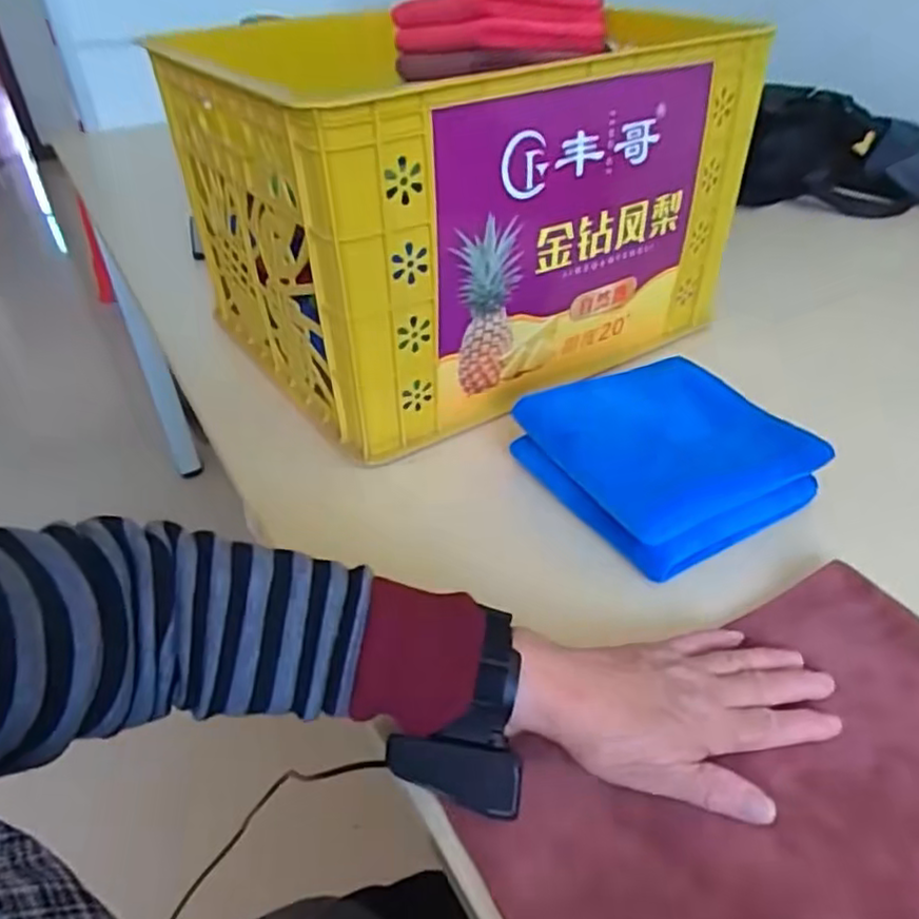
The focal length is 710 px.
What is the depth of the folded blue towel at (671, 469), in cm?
55.6
